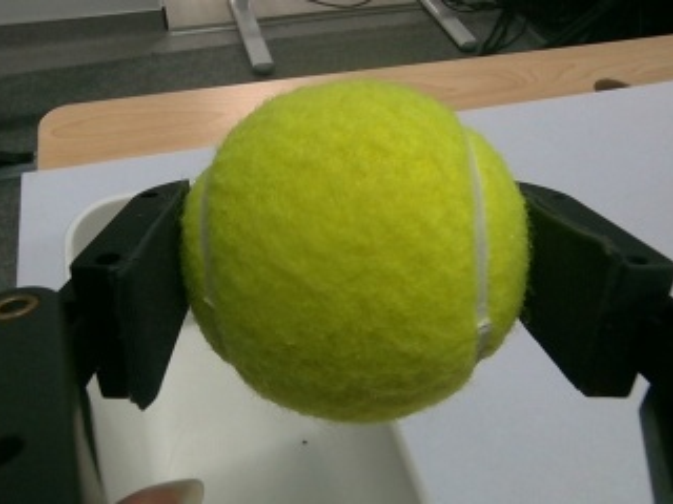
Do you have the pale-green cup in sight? Nope
